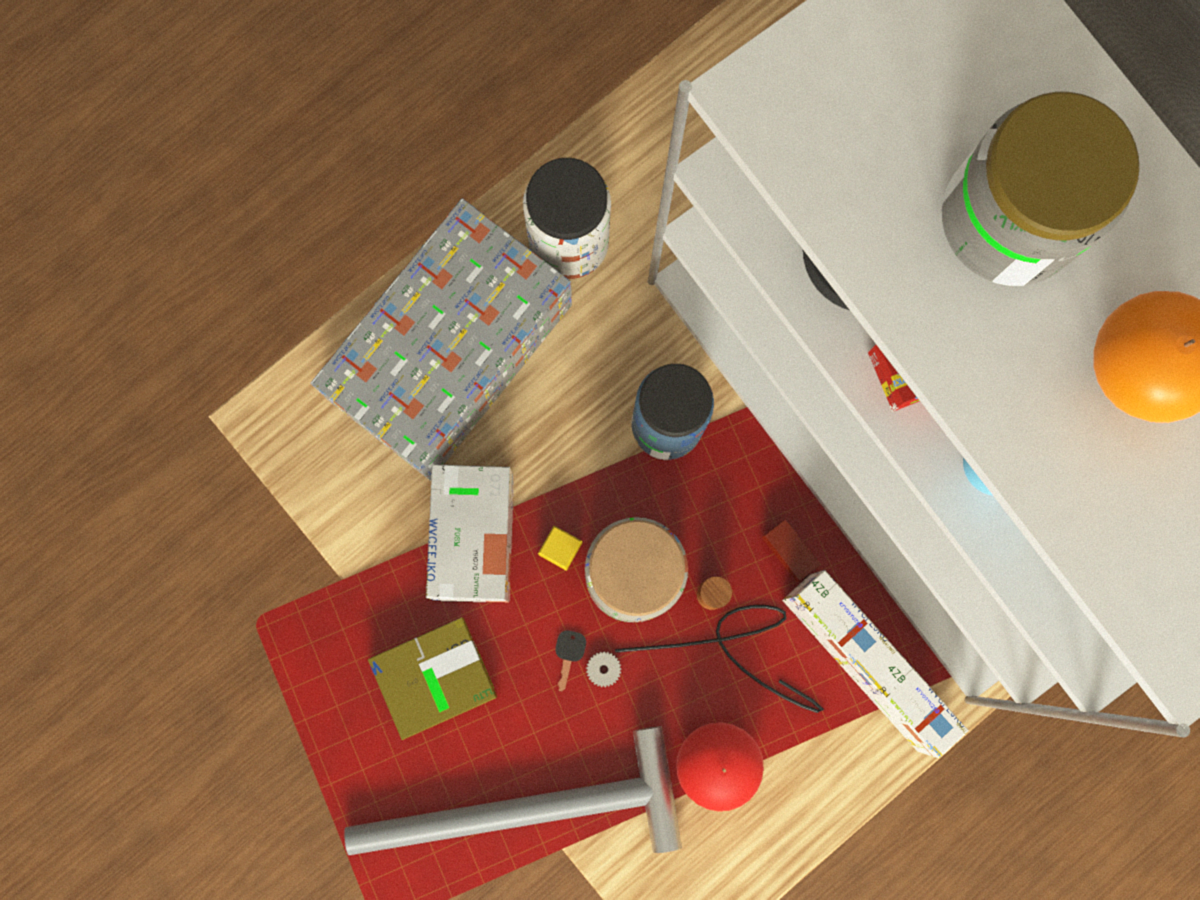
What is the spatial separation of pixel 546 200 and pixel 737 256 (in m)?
0.264

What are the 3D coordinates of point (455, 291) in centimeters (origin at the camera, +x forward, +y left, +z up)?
(136.2, 12.9, 14.2)

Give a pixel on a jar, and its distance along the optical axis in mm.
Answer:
(1040, 188), 833 mm

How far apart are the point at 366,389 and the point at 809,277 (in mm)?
439

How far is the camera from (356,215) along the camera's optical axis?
230.0 cm

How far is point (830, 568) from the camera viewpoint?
1.428 m

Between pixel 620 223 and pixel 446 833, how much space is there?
59.4 cm

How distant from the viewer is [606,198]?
1.321 m

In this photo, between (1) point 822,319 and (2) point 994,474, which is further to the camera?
(1) point 822,319

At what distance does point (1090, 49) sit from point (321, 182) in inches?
60.62

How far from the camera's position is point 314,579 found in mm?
2229

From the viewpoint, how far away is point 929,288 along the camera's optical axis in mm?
939

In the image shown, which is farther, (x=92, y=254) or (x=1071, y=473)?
(x=92, y=254)

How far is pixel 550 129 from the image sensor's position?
7.608 feet

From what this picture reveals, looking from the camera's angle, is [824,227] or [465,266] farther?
[465,266]

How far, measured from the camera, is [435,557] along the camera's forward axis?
1347 millimetres

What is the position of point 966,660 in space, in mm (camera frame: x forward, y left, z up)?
(1405, -338, -194)

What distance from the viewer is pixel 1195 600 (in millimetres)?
915
